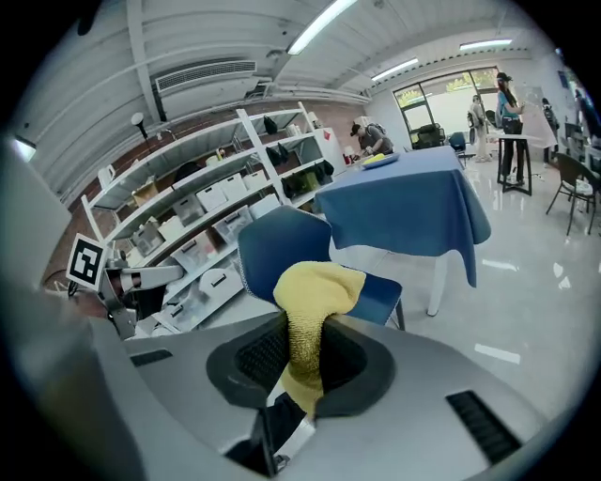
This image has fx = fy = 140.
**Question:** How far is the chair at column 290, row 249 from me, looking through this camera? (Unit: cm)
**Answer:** Close to 62 cm.

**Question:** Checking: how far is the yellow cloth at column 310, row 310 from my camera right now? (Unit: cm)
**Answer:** Approximately 9 cm.

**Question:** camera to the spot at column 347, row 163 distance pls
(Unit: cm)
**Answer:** It's 256 cm away.

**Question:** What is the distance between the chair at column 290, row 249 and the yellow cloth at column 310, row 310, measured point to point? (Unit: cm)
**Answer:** Best guess: 53 cm.

